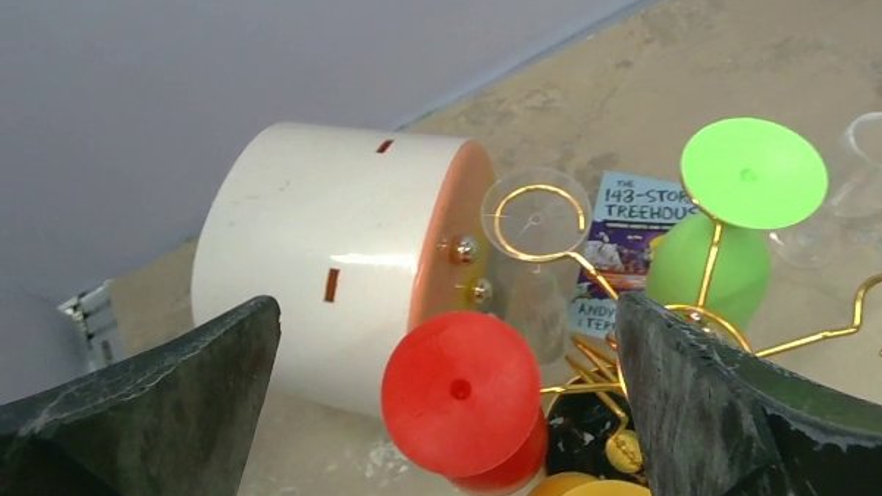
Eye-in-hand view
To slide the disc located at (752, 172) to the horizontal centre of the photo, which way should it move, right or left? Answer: left
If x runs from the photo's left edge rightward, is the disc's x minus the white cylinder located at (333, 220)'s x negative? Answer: no
